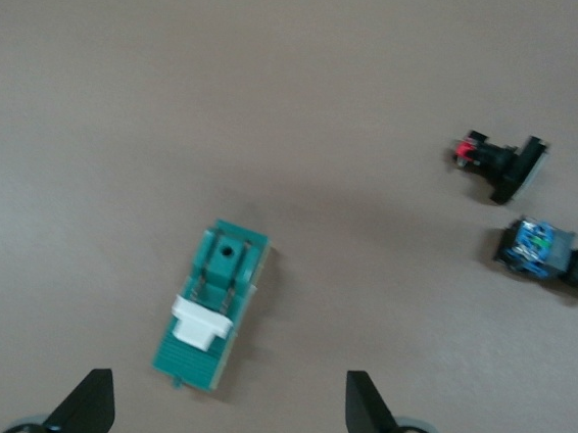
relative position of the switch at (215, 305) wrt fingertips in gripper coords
17 millimetres left, then 9 millimetres up, then 114 millimetres forward.
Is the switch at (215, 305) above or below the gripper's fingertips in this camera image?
Above.
